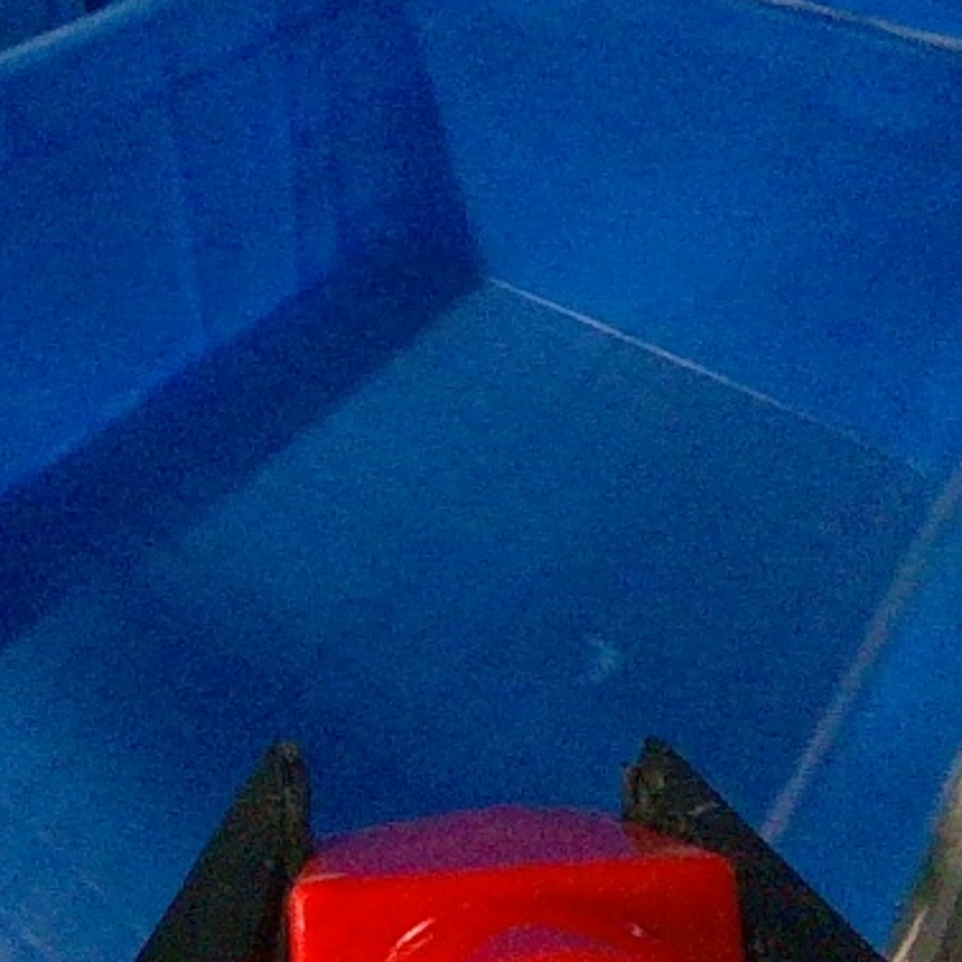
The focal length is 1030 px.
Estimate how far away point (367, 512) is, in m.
0.410
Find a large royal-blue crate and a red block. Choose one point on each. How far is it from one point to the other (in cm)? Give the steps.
Large royal-blue crate: at (456, 357), depth: about 46.8 cm
Red block: at (489, 945), depth: about 7.1 cm
Offset in the image plane: about 10.2 cm
Depth offset = 46.8 - 7.1 = 39.7 cm
Total distance = sqrt(offset in the image plane^2 + depth offset^2) = sqrt(10.2^2 + 39.7^2) = 41.0 cm
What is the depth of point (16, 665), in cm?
35.7
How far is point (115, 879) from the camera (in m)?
0.307
